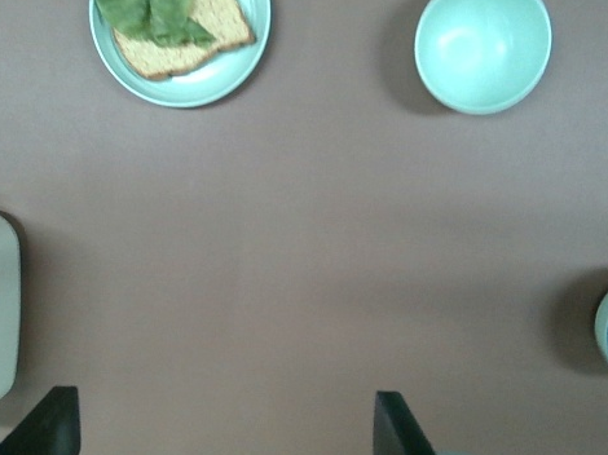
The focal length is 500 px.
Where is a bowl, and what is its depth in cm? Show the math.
Position in the image: (483, 32)
Opposite edges: (415, 34), (550, 50)
Size in the image = √((550 − 415)² + (50 − 34)²) = 136 px
True size ≈ 13.5 cm
Distance = focal length × true size ÷ size in the image = 500 × 13.5 ÷ 136 = 49.6 cm
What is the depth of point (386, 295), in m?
0.604
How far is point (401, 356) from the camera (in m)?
0.614
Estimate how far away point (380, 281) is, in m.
0.601
